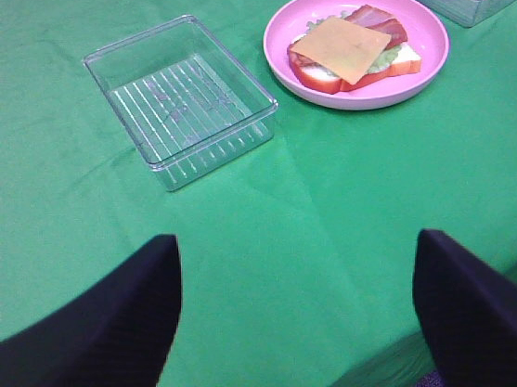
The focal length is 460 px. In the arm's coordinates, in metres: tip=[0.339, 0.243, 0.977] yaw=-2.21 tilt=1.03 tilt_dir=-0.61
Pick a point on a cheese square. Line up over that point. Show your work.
Cheese square: at (339, 44)
Where the gripper would land: below the picture
Gap right in the picture ~ 0.044 m
Gap up in the picture ~ 0.359 m
Picture right, in the arm's axes = (cos(yaw), sin(yaw)) = (cos(-2.21), sin(-2.21)) = (-0.597, -0.803)
Picture up, in the arm's axes = (-sin(yaw), cos(yaw)) = (0.803, -0.597)
Move = gap right * picture right + gap up * picture up = 0.044 * (-0.597, -0.803) + 0.359 * (0.803, -0.597) = (0.262, -0.250) m
Target = tip + move = (0.339, 0.243) + (0.262, -0.250) = (0.601, -0.007) m
Distance to move = sqrt(0.262**2 + (-0.250)**2) = 0.362 m
Already lined up (within 0.02 m)? 0.362 >= 0.02, so no
